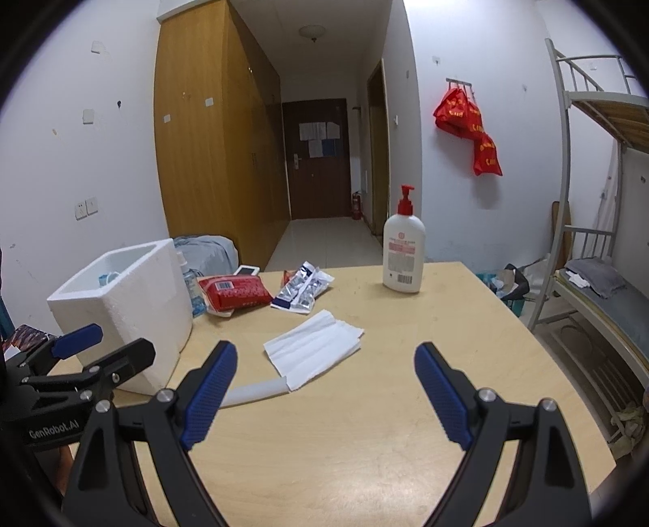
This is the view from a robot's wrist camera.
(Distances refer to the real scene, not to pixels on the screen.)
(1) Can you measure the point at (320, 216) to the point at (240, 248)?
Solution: It's about 8.5 feet.
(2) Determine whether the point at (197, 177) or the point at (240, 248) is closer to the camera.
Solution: The point at (197, 177) sits closer.
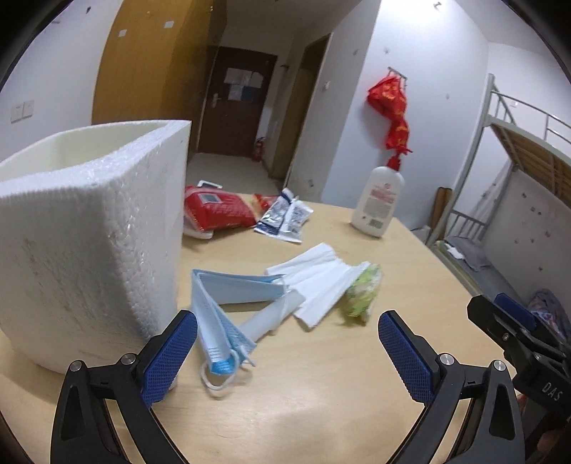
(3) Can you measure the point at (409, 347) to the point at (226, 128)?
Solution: It's about 13.5 feet.
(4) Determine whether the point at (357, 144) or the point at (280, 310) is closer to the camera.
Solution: The point at (280, 310) sits closer.
